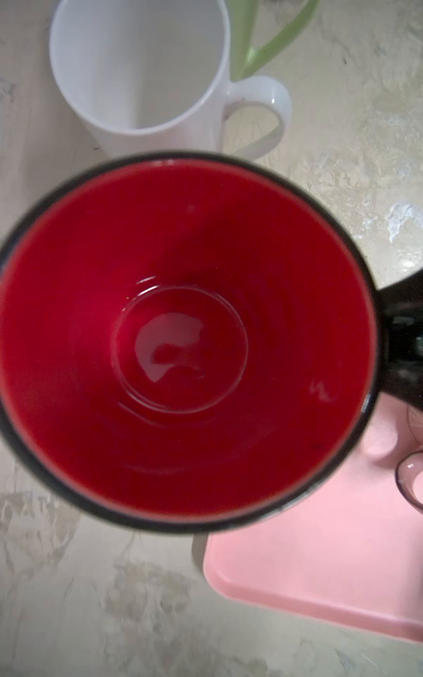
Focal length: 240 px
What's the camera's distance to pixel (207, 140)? ~13.6 centimeters
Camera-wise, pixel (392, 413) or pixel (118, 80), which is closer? Pixel (118, 80)
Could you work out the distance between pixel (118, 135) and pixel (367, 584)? ~39.9 centimeters
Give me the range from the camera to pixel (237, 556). ~23.6 centimeters
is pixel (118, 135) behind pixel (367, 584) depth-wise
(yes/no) No
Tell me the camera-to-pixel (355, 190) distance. ~20.4 centimeters
